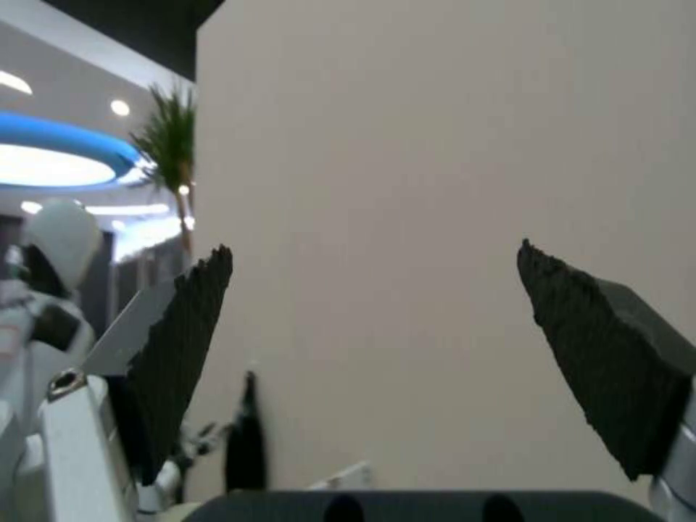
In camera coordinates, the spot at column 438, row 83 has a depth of 960 mm.
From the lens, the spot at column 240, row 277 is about 1513 mm away.
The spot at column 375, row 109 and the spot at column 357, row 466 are 819 mm apart.
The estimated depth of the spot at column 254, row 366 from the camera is 1424 mm.
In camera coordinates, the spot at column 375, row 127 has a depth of 1090 mm.
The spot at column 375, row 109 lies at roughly 1094 mm from the camera.
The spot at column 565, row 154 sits 750 mm from the camera.
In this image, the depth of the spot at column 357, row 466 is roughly 1054 mm.
